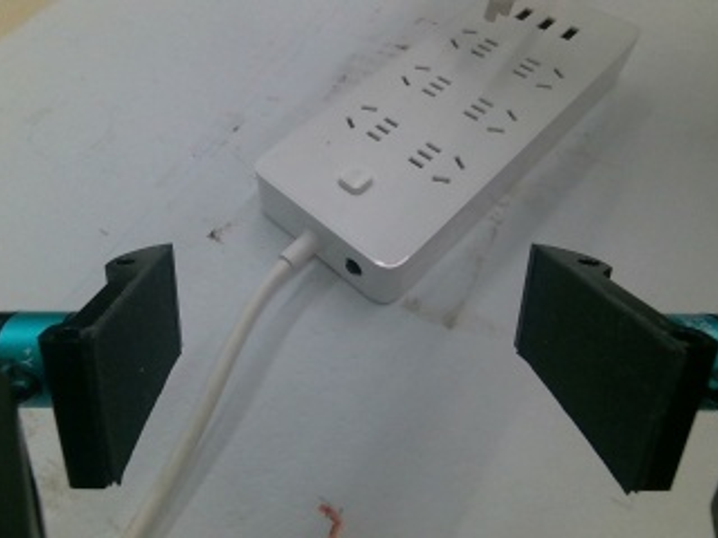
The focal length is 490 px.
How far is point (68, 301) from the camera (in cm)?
22.8
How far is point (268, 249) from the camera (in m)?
0.237
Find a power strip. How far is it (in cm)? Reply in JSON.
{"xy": [396, 169], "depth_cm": 22.0}
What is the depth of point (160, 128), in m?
0.288
